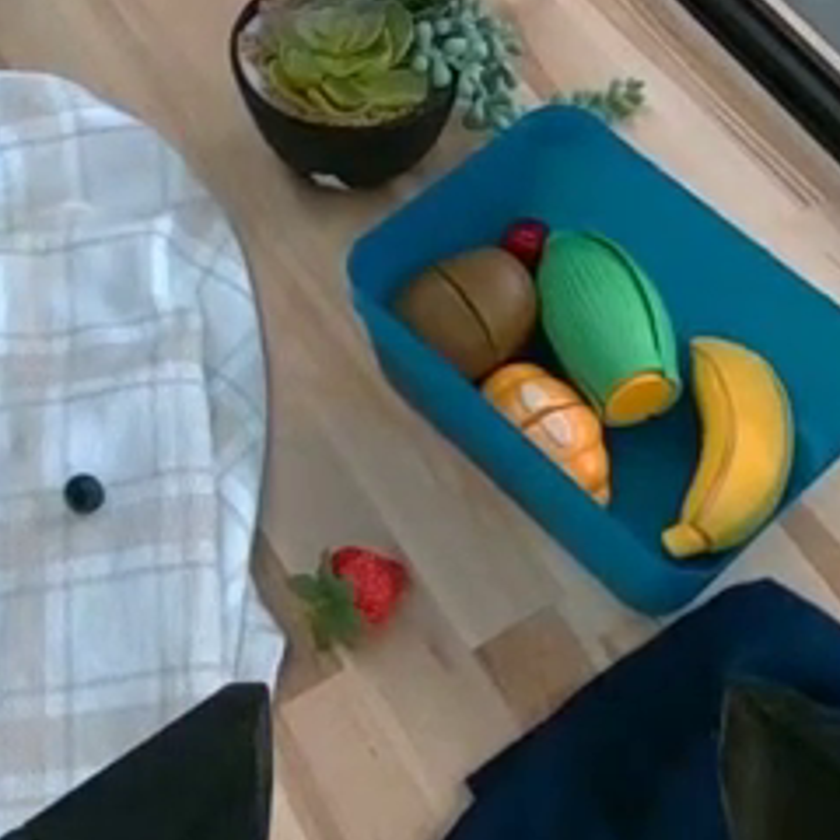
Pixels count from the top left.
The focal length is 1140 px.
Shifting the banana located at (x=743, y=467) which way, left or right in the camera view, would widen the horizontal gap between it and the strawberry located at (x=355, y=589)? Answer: Right.
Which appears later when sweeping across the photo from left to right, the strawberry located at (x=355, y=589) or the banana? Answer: The banana.
